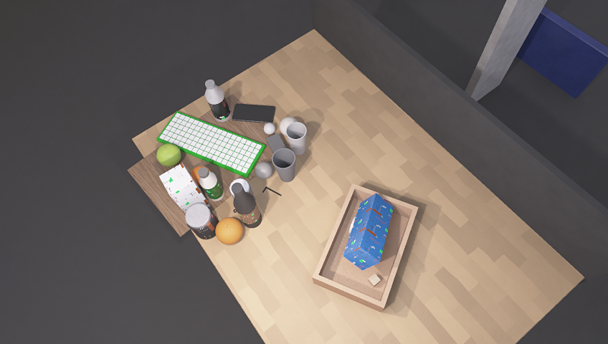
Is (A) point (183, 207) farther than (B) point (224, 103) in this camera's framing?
No

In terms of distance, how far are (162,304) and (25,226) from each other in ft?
2.865

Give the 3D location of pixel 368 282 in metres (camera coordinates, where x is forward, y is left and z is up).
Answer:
(1.151, -0.180, -0.311)

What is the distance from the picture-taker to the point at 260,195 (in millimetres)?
1297

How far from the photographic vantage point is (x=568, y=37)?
2.060 meters

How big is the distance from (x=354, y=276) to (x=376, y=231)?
0.538 ft

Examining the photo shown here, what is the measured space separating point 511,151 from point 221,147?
87.0 centimetres

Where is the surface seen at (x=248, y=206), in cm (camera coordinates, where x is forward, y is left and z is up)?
(111.8, 15.1, -9.3)

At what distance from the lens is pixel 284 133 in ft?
4.437

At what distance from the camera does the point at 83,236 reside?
2.051 m

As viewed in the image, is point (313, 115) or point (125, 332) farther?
point (125, 332)

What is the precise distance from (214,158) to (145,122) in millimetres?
1192

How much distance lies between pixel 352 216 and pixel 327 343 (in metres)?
0.367

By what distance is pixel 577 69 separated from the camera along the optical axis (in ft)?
6.956

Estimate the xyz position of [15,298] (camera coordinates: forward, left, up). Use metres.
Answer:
(1.932, 1.359, -0.596)

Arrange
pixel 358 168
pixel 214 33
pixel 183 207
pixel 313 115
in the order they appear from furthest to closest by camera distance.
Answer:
pixel 214 33 → pixel 313 115 → pixel 358 168 → pixel 183 207

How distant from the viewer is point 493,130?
3.560ft

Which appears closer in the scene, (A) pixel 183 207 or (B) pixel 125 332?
(A) pixel 183 207

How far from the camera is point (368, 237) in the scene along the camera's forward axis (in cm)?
105.8

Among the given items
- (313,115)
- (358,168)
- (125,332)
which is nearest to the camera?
(358,168)

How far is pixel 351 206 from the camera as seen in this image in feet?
4.125

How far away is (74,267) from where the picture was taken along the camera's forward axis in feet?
6.502

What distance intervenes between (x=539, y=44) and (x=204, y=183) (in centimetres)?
200.5
